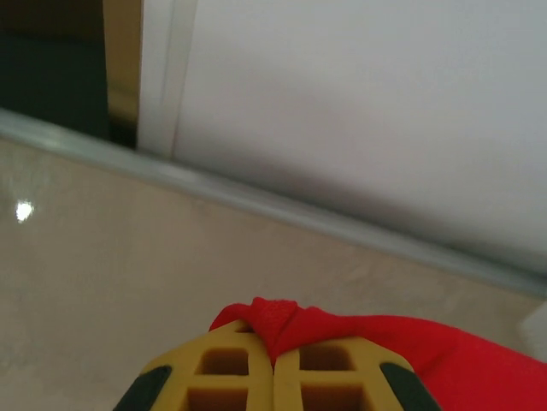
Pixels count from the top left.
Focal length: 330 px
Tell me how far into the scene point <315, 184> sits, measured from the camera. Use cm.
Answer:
61.0 cm.
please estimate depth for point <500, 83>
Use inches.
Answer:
16.6 in.
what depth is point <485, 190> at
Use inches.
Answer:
22.5 in.
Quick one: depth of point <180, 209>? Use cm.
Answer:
49.2 cm.
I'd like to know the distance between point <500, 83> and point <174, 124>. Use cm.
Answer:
47.0 cm.
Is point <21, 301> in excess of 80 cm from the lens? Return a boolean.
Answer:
False
